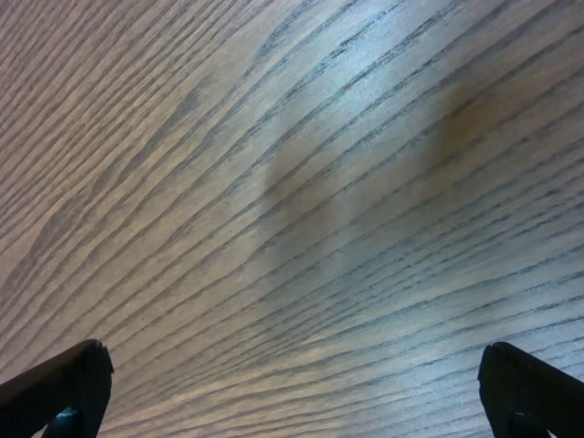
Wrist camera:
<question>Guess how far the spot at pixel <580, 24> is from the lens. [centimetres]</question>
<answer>About 11.7cm.</answer>
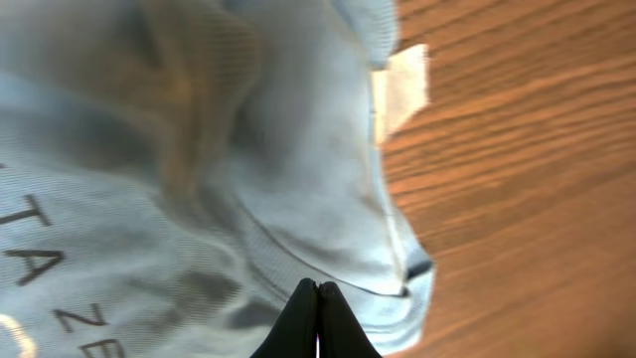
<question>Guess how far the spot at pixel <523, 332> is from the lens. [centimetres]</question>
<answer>About 25.8cm.</answer>
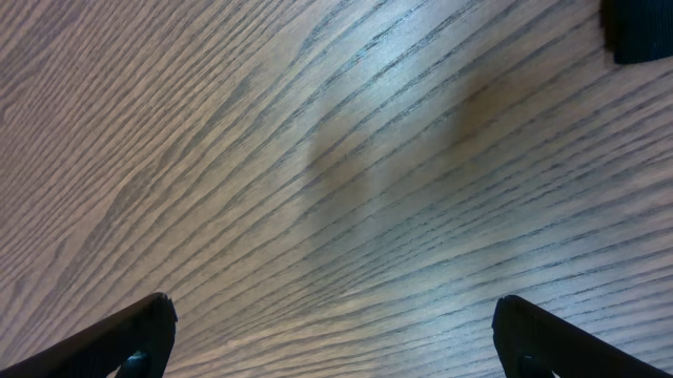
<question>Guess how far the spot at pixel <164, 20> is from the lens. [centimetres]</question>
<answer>About 16.3cm.</answer>
